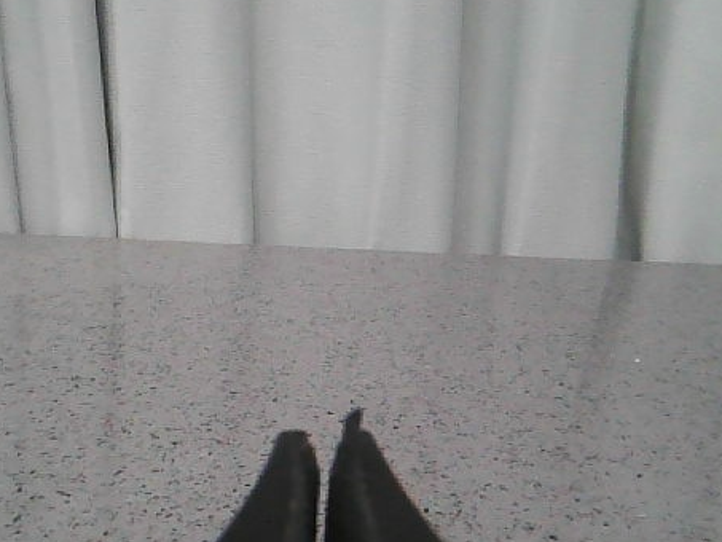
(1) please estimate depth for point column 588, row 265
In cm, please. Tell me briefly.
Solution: 62.8 centimetres.
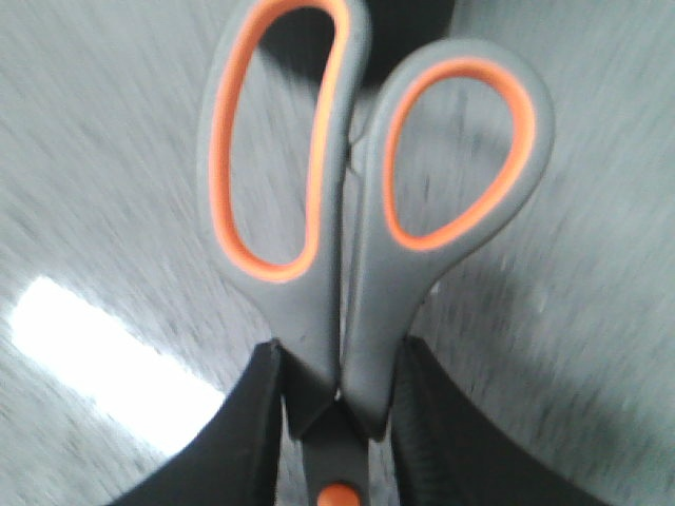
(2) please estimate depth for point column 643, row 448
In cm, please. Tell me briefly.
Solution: 17.7 centimetres.
